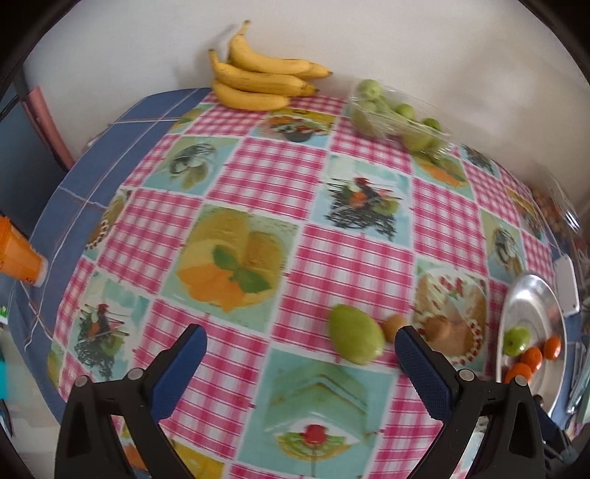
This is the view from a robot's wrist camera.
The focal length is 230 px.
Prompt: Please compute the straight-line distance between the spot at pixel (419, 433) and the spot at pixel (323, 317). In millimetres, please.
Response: 156

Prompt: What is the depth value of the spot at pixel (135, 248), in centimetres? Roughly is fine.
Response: 22

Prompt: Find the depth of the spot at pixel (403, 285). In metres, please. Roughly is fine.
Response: 0.21

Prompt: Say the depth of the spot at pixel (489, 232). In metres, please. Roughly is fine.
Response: 0.24

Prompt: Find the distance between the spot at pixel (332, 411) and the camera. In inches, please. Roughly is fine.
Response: 6

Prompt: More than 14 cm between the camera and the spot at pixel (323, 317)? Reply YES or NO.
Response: YES.

